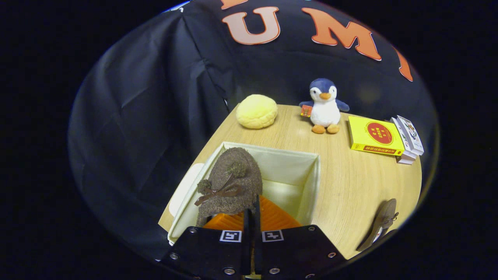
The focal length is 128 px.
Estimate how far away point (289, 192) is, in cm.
29.1
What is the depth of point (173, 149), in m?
0.696
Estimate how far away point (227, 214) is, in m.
0.095
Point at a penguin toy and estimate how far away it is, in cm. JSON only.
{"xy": [324, 107], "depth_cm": 38.3}
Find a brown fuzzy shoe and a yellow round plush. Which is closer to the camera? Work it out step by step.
Brown fuzzy shoe: pixel (233, 182), depth ~ 12.4 cm
Yellow round plush: pixel (257, 111), depth ~ 44.2 cm
Depths: 12.4 < 44.2
Closer: brown fuzzy shoe
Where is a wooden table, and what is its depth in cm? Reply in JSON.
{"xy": [350, 194], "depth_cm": 26.4}
